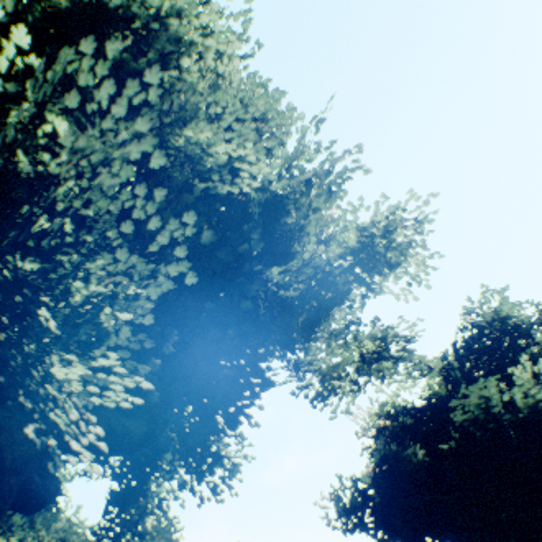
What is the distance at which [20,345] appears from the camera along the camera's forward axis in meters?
12.8

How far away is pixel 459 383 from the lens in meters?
41.4

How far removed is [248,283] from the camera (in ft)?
75.6

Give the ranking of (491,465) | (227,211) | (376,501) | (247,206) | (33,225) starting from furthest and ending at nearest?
1. (376,501)
2. (491,465)
3. (227,211)
4. (247,206)
5. (33,225)

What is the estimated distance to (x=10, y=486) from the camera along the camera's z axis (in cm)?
1748

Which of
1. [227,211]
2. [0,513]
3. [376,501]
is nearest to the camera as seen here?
[0,513]

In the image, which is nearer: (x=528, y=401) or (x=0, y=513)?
(x=0, y=513)

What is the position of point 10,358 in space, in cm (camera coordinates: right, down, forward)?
(-641, 223, 1317)

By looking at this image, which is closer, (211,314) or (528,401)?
(211,314)

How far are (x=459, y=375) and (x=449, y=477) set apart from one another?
9.11m

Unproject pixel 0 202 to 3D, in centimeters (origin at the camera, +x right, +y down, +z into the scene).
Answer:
(-669, -163, 1362)

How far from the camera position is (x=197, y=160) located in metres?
19.6

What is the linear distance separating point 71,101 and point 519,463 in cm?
3340

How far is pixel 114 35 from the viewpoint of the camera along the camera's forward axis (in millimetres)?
20243

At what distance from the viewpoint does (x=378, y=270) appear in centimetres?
2920

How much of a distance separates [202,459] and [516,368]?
25.1 m

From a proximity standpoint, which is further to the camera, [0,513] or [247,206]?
[247,206]

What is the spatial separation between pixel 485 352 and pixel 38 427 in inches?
1597

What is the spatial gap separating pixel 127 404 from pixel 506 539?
95.5ft

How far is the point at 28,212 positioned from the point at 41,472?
54.2 feet

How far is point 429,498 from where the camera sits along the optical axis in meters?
35.8

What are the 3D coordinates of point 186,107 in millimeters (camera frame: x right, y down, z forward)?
(-2805, -5425, 18462)

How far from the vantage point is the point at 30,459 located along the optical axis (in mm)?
18544
